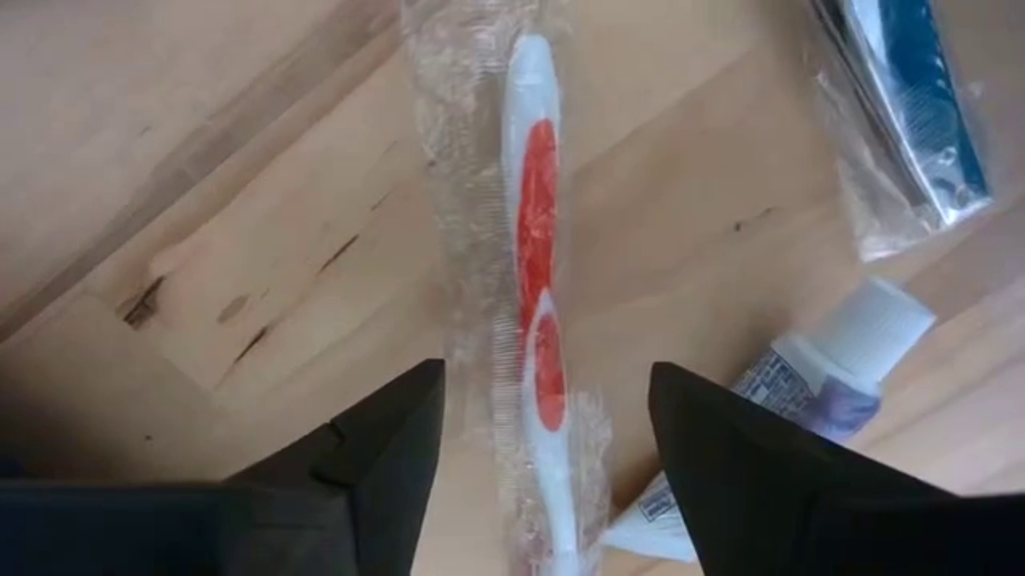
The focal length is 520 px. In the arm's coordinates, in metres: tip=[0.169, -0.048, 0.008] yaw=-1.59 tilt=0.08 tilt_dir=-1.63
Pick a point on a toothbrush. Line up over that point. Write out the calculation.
Toothbrush: pixel (532, 119)
Going straight down, the gripper lands at: (548, 351)
Error right in the picture ≈ -0.005 m
Error up in the picture ≈ 0.052 m
Picture right, in the arm's axes = (cos(yaw), sin(yaw)) = (cos(-1.59), sin(-1.59)) = (-0.019, -1.000)
Picture up, in the arm's axes = (-sin(yaw), cos(yaw)) = (1.000, -0.019)
Move = error right × picture right + error up × picture up = -0.005 × (-0.019, -1.000) + 0.052 × (1.000, -0.019) = (0.052, 0.004) m
New position = tip + move = (0.169, -0.048) + (0.052, 0.004) = (0.221, -0.044) m
Length of the move = √(0.052² + 0.004²) = 0.052 m
Lined up to begin with (within 0.02 m)? 0.052 ≥ 0.02, so no
